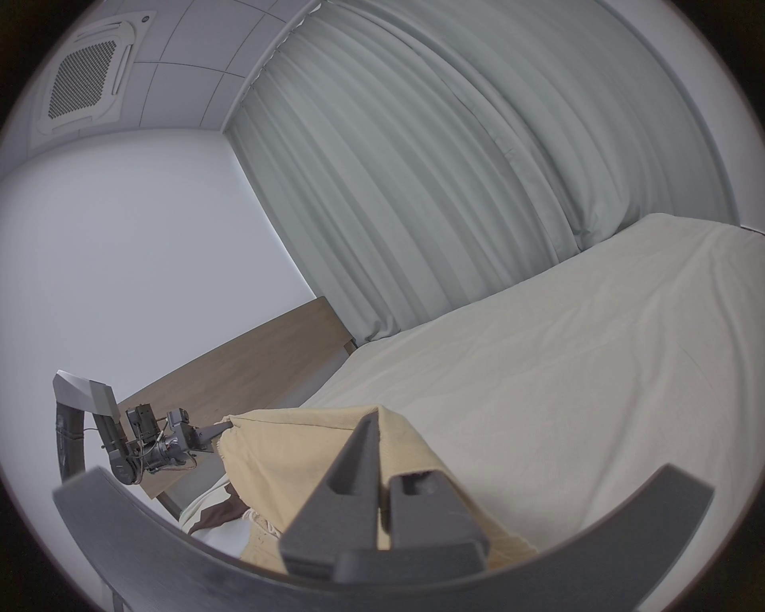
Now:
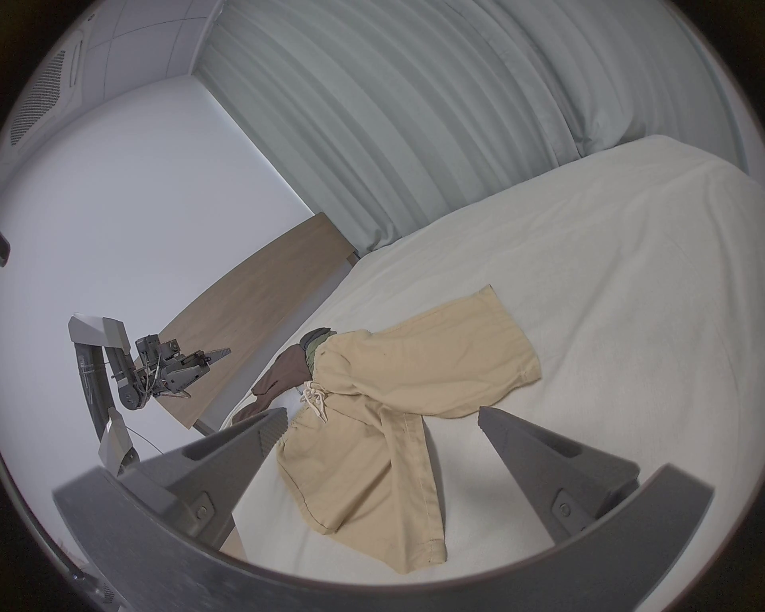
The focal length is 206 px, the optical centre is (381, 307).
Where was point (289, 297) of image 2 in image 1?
[278, 383]
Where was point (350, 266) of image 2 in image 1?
[346, 355]
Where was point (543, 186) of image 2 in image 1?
[547, 288]
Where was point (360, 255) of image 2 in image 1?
[357, 344]
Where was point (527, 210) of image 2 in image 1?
[534, 319]
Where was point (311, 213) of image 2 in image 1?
[313, 296]
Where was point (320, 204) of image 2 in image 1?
[322, 288]
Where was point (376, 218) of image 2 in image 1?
[376, 309]
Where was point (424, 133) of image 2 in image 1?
[429, 231]
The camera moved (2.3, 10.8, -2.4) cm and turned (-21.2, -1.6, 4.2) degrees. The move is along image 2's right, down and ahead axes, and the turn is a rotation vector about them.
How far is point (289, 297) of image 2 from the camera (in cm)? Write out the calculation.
Match in image 1: (278, 383)
Lens distortion: too large to triangulate
Estimated depth ≈ 113.7 cm
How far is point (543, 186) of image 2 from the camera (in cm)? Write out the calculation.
Match in image 1: (547, 288)
Lens distortion: too large to triangulate
Estimated depth ≈ 58.0 cm
